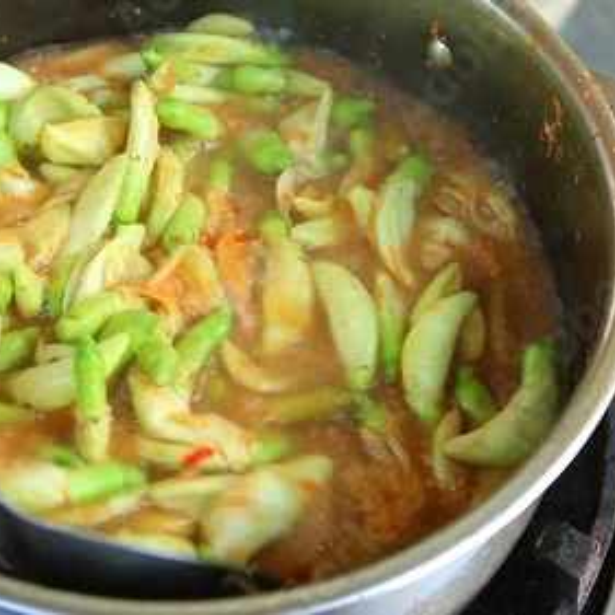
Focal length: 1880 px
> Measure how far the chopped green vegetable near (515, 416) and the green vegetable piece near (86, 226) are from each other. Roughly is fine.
~5 in
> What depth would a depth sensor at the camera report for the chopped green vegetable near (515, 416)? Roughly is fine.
~20 in
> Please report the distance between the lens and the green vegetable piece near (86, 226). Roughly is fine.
~22 in
